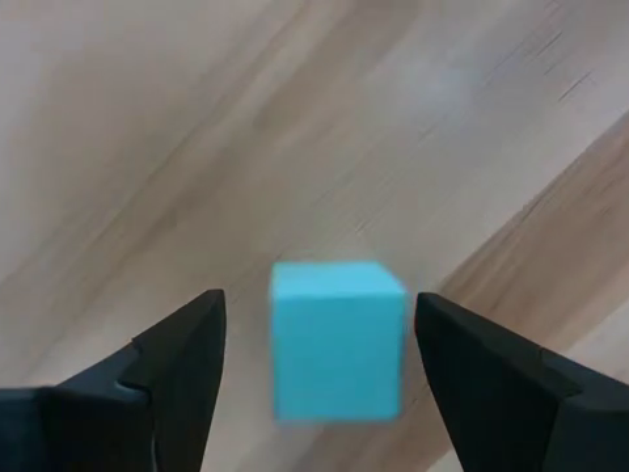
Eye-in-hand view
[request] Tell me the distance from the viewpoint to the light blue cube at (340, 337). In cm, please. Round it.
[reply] Roughly 9 centimetres
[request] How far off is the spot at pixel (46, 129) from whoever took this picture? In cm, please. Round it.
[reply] Roughly 10 centimetres
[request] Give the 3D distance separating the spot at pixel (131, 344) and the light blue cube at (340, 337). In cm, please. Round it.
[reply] Roughly 4 centimetres
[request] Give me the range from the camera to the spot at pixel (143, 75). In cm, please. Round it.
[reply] Roughly 10 centimetres
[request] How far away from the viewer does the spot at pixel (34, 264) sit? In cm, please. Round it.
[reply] Roughly 11 centimetres
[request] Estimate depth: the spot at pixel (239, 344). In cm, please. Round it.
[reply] Roughly 12 centimetres
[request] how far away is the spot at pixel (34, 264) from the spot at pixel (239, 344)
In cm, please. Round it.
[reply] Roughly 6 centimetres
